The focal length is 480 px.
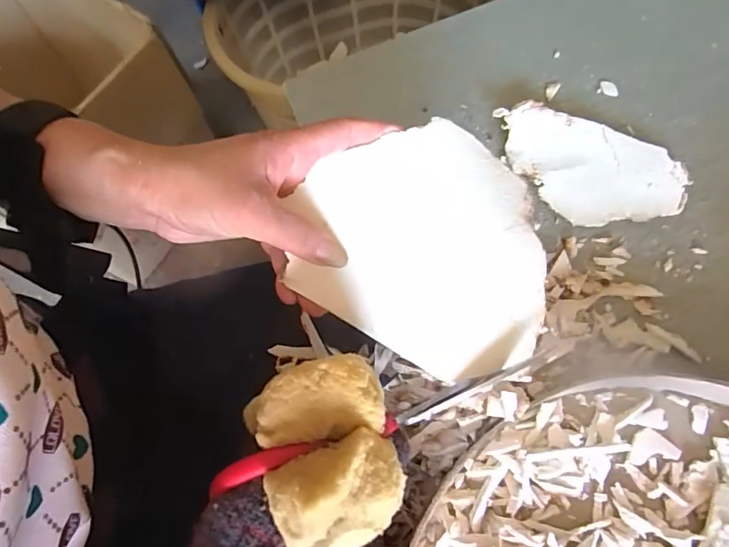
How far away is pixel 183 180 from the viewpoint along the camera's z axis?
0.235 metres

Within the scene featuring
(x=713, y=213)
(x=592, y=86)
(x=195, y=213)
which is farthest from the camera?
(x=592, y=86)

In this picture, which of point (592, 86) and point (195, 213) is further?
point (592, 86)

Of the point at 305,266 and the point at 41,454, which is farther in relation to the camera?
the point at 305,266

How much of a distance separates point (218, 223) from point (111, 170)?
5.8 centimetres

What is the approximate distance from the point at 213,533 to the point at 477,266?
18.9 cm

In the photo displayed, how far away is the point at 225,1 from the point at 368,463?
3.334 feet

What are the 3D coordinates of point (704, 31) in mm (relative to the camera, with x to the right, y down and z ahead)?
(299, -213, 422)

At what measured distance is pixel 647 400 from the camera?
304 millimetres

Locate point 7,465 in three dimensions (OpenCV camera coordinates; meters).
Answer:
(-0.113, 0.061, 0.152)

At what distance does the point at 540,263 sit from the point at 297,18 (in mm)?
1060

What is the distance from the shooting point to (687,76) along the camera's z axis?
0.408 m

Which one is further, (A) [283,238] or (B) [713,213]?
(B) [713,213]

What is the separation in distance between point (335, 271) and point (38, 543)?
0.571ft

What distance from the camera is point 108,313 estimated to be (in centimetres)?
35.6

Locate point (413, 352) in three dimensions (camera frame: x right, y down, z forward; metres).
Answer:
(0.027, 0.044, 0.265)

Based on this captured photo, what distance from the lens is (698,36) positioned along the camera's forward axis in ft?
1.384

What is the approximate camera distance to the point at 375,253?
0.917 ft

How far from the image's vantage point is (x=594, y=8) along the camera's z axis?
449mm

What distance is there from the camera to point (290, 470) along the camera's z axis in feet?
0.655

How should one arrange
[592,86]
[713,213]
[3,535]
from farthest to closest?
[592,86] > [713,213] > [3,535]

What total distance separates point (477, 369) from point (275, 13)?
107.8 cm

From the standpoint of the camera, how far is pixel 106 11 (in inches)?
36.88
